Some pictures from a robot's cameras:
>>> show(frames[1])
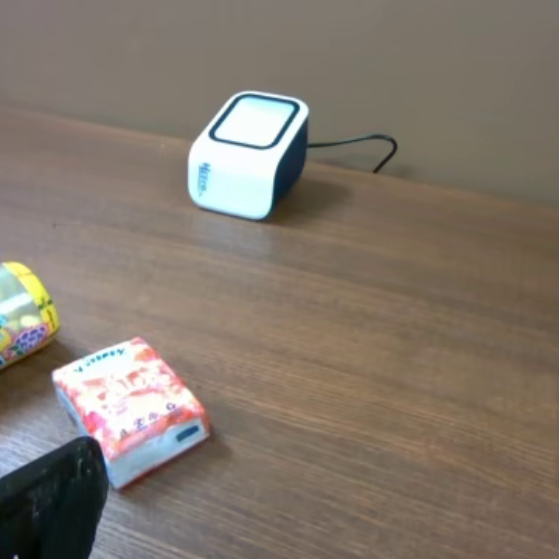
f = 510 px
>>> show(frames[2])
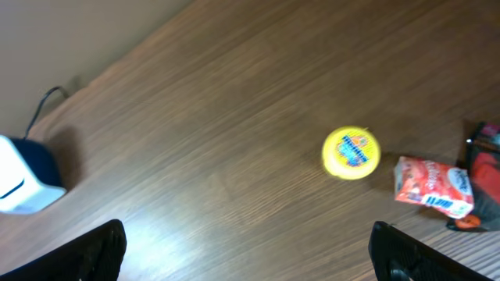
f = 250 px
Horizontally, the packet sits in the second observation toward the right.
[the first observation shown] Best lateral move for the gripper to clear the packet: right.
